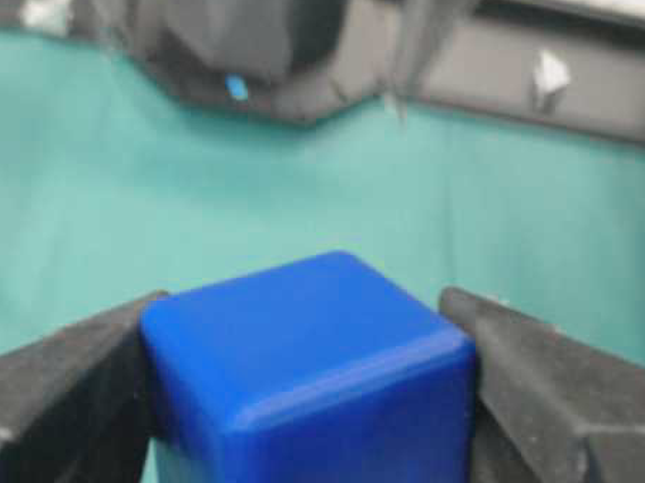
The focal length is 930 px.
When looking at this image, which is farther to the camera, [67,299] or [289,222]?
[289,222]

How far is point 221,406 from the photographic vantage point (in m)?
0.118

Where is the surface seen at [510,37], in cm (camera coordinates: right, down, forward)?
(14.4, -15.6, 71.7)

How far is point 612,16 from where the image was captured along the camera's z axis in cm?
73.6

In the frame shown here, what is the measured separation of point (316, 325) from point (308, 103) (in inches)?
18.78

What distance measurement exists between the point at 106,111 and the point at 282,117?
11.0 centimetres

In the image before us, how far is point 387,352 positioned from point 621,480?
5.1 centimetres

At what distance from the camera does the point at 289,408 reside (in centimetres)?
11.8

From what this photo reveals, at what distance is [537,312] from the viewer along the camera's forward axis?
1.869 ft

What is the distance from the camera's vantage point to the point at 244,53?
59.6cm

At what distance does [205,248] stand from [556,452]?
0.447 m

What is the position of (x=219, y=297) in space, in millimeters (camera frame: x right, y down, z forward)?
(-16, 9, 144)

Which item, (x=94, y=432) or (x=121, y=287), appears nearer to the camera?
(x=94, y=432)

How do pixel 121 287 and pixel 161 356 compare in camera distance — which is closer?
pixel 161 356

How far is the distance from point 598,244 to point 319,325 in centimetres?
51.7

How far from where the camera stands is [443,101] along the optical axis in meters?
0.646

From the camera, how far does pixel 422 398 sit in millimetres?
130

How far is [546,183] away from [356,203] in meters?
0.144

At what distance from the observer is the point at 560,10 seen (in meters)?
0.729

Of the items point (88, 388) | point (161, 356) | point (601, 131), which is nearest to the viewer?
point (88, 388)

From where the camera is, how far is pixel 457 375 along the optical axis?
0.433 feet

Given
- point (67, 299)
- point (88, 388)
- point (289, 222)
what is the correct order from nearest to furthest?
1. point (88, 388)
2. point (67, 299)
3. point (289, 222)

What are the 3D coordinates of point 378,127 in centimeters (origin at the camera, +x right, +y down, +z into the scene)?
(3.8, -7.7, 63.1)
